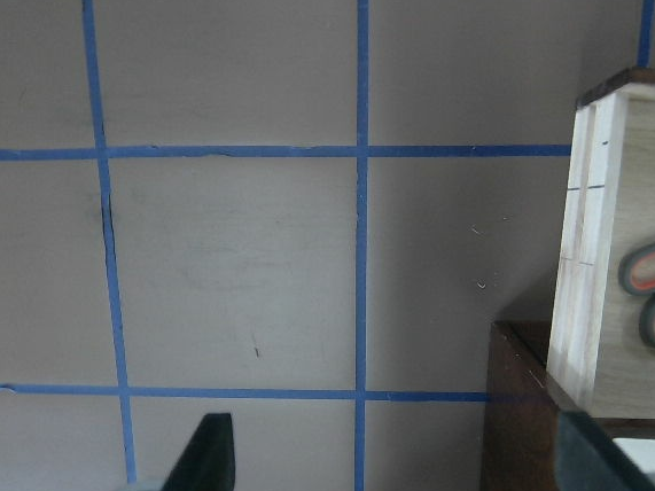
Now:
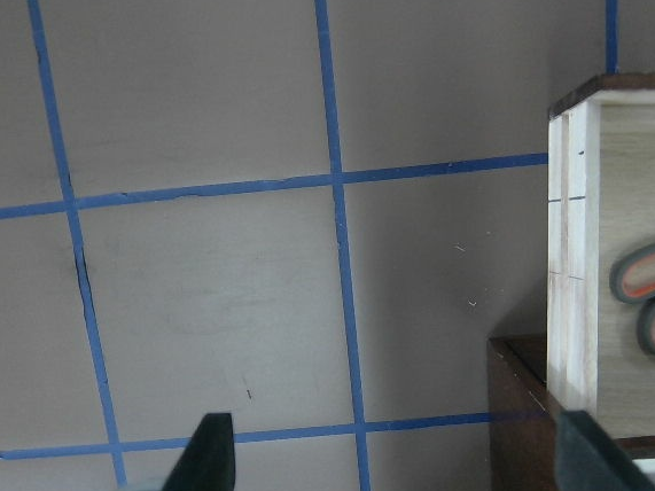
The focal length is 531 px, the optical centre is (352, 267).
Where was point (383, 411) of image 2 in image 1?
[384, 381]
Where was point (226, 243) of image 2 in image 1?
[248, 204]
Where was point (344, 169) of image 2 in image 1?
[370, 142]
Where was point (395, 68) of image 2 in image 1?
[429, 47]
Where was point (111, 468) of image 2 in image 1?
[118, 411]
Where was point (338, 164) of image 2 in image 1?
[365, 137]
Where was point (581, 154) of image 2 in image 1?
[604, 144]
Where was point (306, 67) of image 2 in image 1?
[343, 38]
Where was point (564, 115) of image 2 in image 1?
[592, 106]
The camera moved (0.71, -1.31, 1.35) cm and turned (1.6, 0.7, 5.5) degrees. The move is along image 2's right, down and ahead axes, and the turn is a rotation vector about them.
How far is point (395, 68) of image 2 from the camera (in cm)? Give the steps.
In image 1: (429, 47)
Lens distortion: small
Without the rotation = (429, 47) rotated by (-1.6, -0.7, -5.5) degrees = (401, 59)
Disparity in y = 59 − 68 = -9 px, too small to triangulate
Estimated depth ≈ 45.5 cm
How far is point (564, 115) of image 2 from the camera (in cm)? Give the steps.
In image 1: (592, 106)
Lens distortion: small
Without the rotation = (592, 106) rotated by (-1.6, -0.7, -5.5) degrees = (567, 101)
Disparity in y = 101 − 115 = -14 px
Pixels from centre = 101 − 267 = -166 px
Depth = (focal length × move down − pixels from centre × move ahead) / disparity = (531 × (-1.31) − (-166) × 1.35) / (-14) = (-695.61 − (-224.1)) / (-14) = -471.51 / (-14) = 33.7 cm
